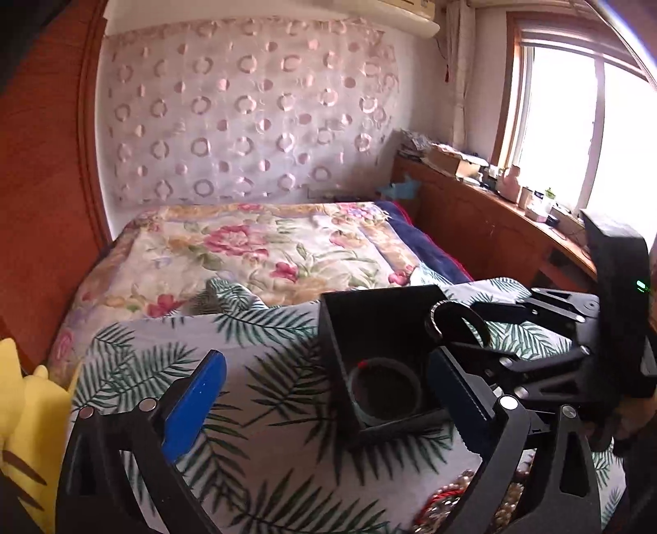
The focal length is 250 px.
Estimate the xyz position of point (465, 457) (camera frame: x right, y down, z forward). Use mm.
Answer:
(118, 153, 154)

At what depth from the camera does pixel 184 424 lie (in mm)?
65

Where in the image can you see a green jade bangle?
(385, 390)

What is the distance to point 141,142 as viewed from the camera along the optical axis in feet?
4.125

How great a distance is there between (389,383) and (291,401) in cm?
9.0

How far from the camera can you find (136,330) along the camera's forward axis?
223mm

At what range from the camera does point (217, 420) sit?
0.169m

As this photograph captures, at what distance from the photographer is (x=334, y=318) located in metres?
0.234

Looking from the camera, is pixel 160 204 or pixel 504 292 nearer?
pixel 504 292

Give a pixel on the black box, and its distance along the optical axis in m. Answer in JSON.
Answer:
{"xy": [329, 329], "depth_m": 0.193}

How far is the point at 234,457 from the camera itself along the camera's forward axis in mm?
147

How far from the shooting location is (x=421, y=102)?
5.612 feet

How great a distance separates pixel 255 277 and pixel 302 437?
647 mm

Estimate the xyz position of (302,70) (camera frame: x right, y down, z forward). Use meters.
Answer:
(-0.188, -1.508, 1.346)

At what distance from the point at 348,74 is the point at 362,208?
3.810 ft

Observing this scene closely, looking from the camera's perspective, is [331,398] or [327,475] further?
[331,398]

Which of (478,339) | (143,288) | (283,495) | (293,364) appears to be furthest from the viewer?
(143,288)

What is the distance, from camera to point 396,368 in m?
0.227

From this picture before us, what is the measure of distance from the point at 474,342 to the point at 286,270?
0.691 meters
